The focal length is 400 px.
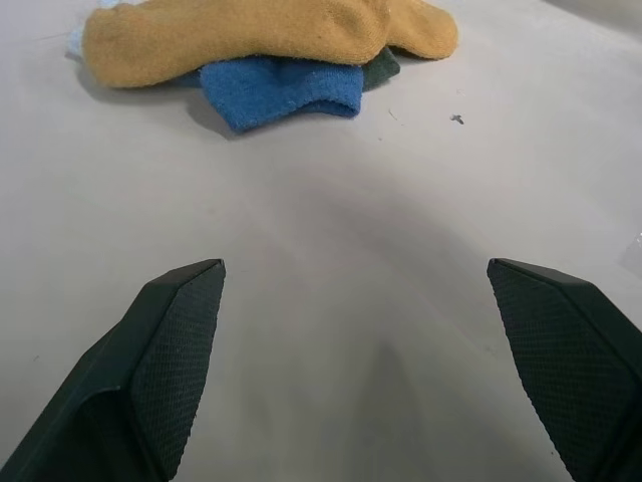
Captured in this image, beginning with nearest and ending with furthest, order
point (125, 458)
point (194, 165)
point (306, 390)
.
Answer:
point (125, 458) → point (306, 390) → point (194, 165)

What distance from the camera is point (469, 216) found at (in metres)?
0.165

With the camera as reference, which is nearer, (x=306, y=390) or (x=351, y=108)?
(x=306, y=390)

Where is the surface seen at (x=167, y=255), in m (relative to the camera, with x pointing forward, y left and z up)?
(0.143, 0.056, -0.004)

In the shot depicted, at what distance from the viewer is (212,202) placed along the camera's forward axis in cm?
16.1

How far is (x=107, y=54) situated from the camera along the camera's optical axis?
7.98 inches

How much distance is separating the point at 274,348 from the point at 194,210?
69 millimetres

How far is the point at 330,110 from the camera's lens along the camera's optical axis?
0.204 m

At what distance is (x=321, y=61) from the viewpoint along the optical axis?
20.8 cm

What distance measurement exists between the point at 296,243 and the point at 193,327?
0.074 meters

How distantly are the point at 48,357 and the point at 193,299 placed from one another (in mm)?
71

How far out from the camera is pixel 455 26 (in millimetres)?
266

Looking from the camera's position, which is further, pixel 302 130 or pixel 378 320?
pixel 302 130

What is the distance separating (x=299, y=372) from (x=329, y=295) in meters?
0.028

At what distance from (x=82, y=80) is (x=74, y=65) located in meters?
0.017

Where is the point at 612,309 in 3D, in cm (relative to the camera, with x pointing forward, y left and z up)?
(6.8, -5.1, -1.1)

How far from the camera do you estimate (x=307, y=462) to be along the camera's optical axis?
0.103 meters

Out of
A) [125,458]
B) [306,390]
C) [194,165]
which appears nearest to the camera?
[125,458]

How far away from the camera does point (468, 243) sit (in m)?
0.154

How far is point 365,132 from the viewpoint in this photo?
0.194 meters

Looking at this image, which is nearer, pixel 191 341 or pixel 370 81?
pixel 191 341

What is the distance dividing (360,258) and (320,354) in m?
0.041

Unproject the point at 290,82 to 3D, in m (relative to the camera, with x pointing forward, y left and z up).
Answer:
(0.204, 0.016, 0.085)
